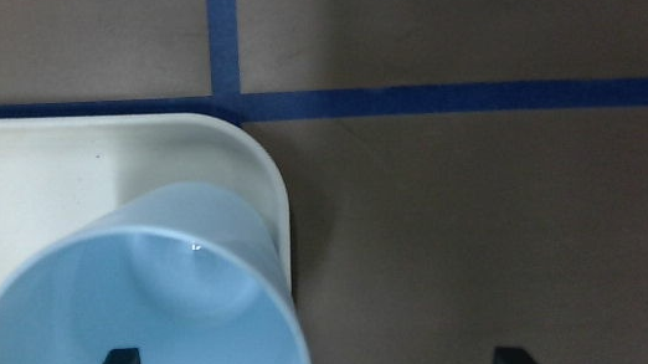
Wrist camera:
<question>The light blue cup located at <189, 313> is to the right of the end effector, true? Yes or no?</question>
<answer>no</answer>
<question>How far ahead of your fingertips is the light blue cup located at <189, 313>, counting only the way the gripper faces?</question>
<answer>2.0 inches</answer>
